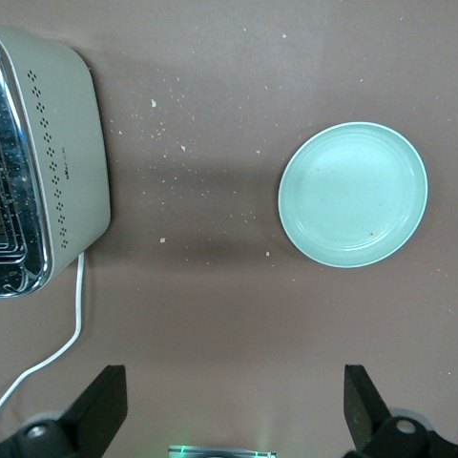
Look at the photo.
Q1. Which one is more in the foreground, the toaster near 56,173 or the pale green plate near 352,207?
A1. the toaster

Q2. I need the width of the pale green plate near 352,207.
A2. 20.2 cm

